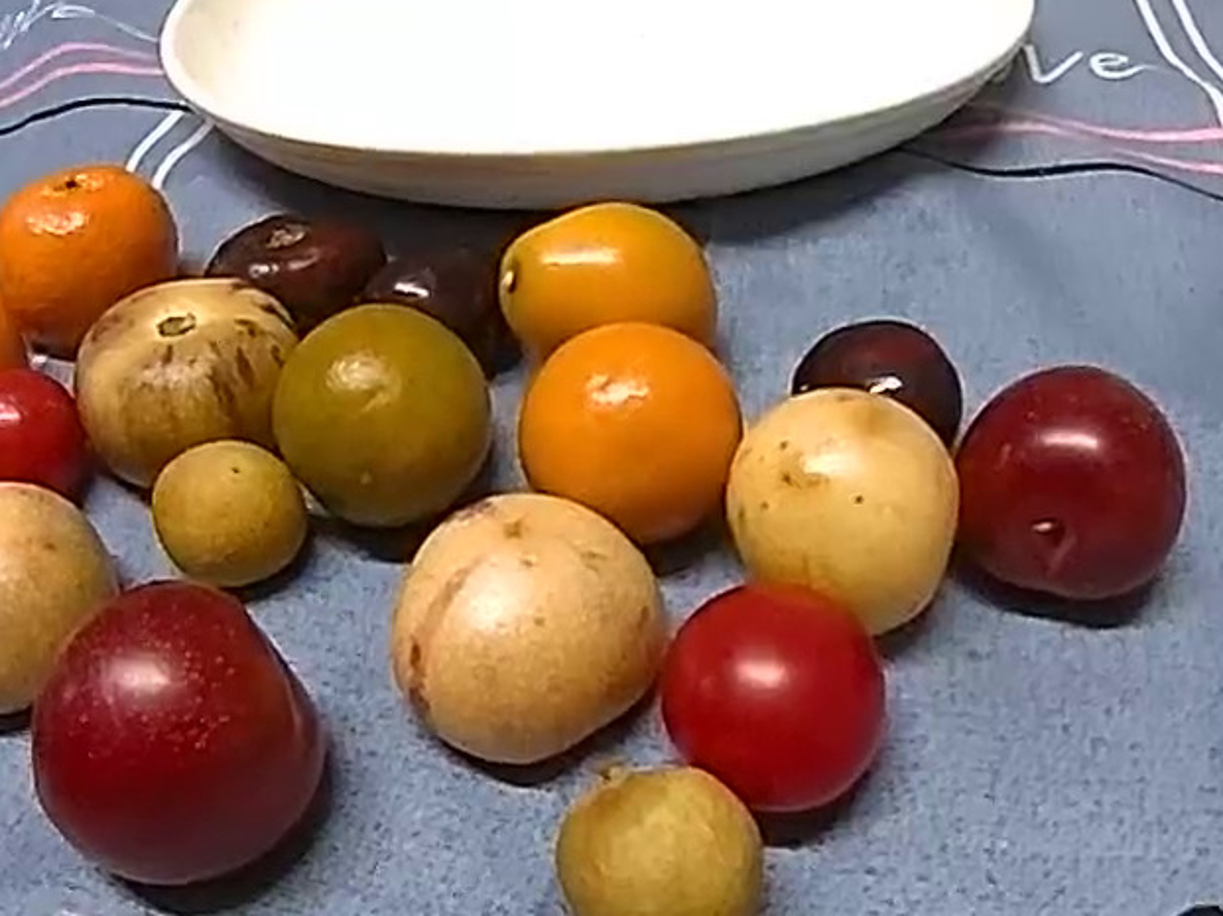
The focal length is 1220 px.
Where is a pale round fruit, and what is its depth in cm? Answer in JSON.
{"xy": [839, 489], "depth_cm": 17.2}
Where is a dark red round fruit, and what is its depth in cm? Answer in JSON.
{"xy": [774, 692], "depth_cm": 15.8}
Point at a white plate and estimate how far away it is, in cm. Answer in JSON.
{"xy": [556, 26], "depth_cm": 35.4}
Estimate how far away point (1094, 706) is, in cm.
18.1
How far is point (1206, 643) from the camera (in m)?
0.19
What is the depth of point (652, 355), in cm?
19.2
